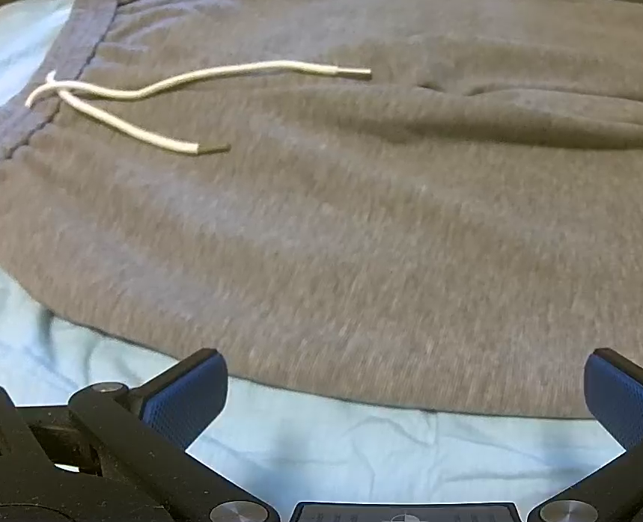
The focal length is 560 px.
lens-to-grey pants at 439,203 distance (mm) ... 294
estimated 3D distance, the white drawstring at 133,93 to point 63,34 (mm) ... 156
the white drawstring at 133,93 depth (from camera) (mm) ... 363
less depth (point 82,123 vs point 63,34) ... point 82,123
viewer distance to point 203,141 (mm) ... 335
